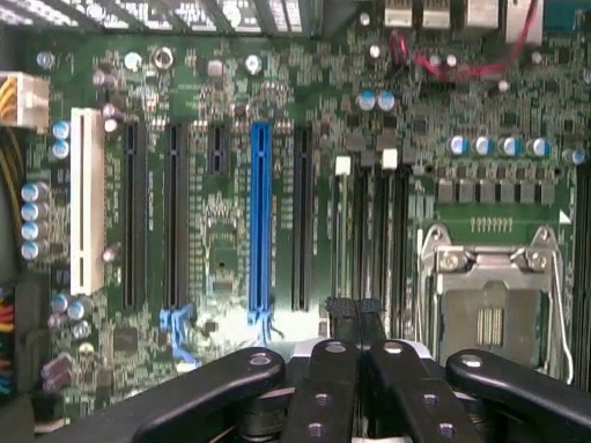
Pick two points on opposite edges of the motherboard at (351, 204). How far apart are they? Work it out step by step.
Physical span ≈ 27.4 cm
Edge pixels: (23, 228), (576, 189)
Span in the image = √((576 − 23)² + (228 − 189)²) = 554 px
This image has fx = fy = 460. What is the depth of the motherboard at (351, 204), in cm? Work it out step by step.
Distance = focal length × physical span ÷ span in the image = 460 × 27.4 ÷ 554 = 22.8 cm
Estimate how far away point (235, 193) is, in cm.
22.7
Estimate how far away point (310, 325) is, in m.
0.229
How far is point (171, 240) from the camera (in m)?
0.220
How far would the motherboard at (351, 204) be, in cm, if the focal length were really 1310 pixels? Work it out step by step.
Distance = focal length × physical span ÷ span in the image = 1310 × 27.4 ÷ 554 = 64.8 cm
